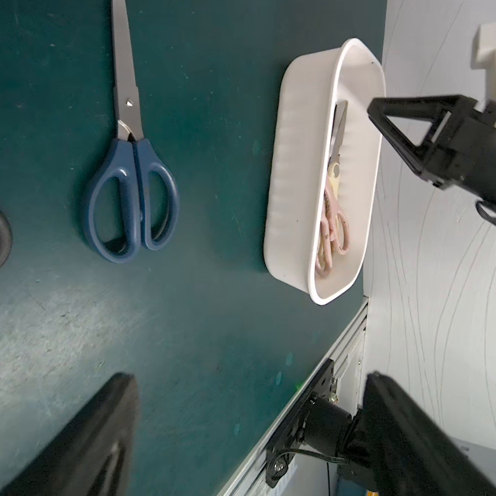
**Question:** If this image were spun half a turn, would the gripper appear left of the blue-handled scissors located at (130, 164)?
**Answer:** yes

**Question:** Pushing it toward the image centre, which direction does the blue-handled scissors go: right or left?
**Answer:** right

